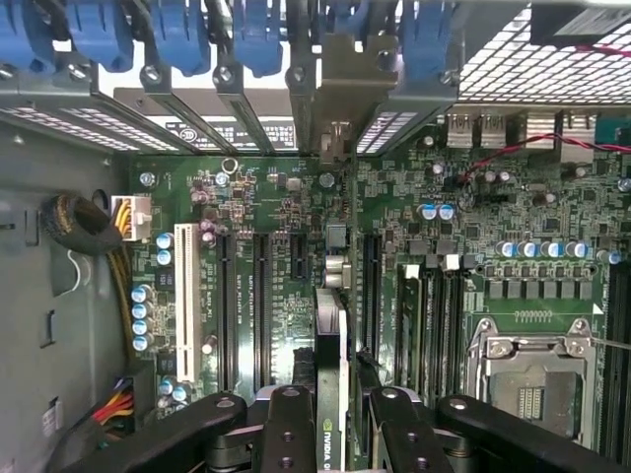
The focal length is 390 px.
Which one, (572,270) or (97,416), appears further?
(572,270)

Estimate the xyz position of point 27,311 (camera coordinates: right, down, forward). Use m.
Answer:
(-0.112, 0.028, 0.150)

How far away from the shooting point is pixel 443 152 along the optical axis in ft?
0.704

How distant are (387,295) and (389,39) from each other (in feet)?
0.483

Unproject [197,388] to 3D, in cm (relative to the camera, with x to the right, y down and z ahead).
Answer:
(-6.7, 8.5, 22.2)

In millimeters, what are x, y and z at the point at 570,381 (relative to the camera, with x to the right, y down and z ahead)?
(149, 82, 224)

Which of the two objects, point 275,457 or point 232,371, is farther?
point 232,371

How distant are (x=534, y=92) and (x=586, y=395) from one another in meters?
0.178

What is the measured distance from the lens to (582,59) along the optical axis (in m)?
0.128

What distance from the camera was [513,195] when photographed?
21.7cm

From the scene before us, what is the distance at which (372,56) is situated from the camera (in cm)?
10.4

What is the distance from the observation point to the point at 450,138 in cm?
20.0

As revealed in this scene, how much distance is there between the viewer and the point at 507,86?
6.16 inches

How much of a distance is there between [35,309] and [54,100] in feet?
0.293

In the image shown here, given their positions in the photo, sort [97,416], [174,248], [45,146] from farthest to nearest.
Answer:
[174,248] → [97,416] → [45,146]

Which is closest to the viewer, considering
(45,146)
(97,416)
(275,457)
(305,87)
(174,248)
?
(275,457)

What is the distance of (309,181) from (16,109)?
5.22 inches

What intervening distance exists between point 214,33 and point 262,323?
158mm

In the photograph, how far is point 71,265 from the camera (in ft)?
0.576

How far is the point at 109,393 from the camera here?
0.636 ft

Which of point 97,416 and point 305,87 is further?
point 97,416

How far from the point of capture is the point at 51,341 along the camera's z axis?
6.47 inches

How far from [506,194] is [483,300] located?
61 millimetres
